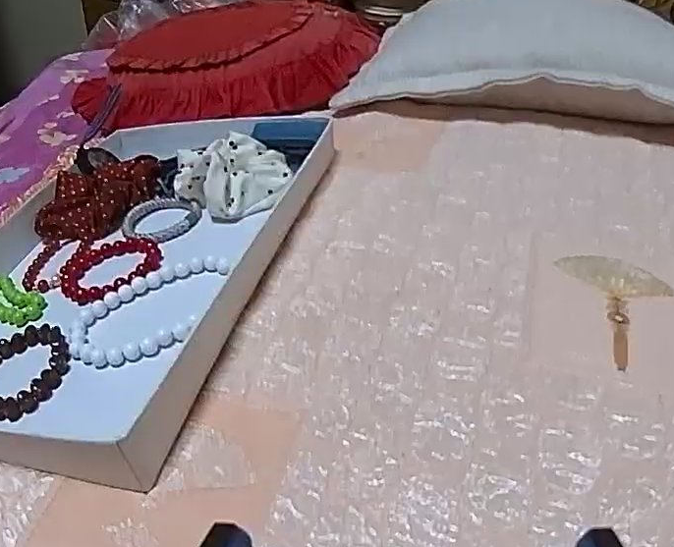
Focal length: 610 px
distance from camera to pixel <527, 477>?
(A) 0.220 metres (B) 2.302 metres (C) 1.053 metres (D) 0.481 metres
A

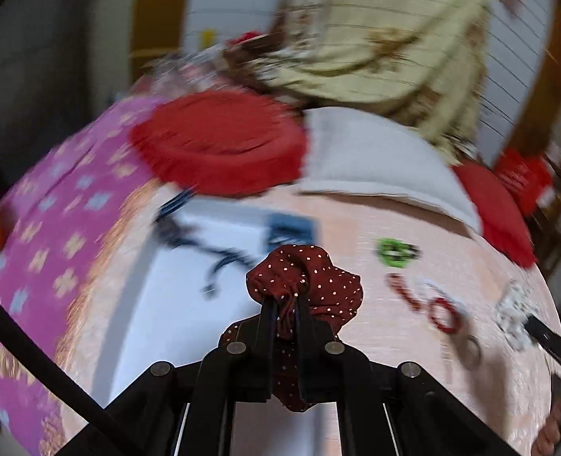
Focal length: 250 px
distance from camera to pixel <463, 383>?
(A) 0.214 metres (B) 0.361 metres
A

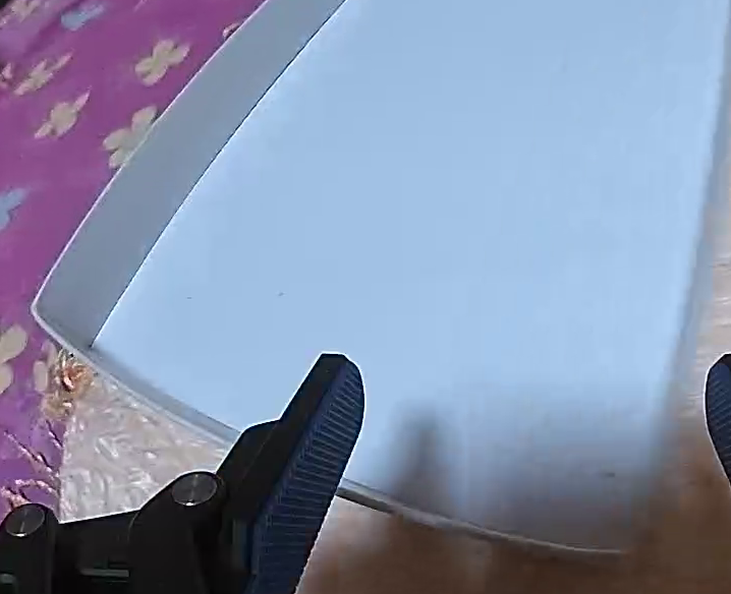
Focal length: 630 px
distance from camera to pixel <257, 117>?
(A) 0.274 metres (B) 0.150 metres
A

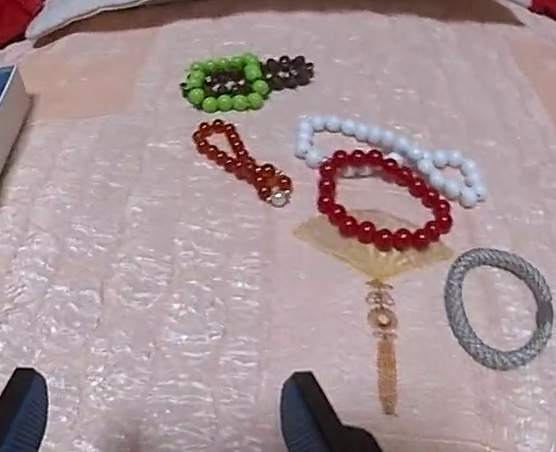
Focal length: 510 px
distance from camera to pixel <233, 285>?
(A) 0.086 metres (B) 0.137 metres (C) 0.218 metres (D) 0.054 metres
C

